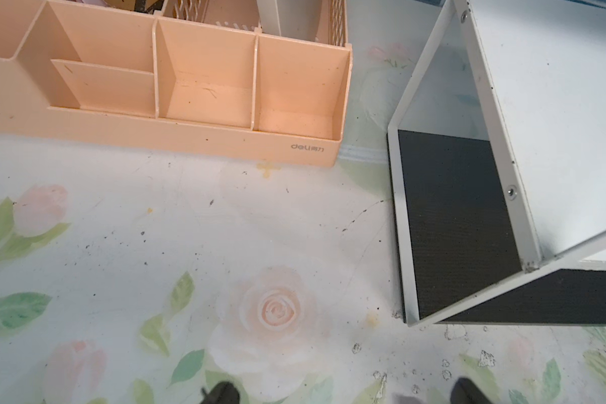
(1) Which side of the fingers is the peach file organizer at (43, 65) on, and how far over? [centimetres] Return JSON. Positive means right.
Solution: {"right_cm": -22.7}
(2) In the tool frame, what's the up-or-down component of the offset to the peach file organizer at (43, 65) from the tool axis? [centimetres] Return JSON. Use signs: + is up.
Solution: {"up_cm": 5.3}
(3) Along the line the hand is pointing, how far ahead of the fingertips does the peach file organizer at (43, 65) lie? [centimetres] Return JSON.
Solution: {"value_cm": 20.8}
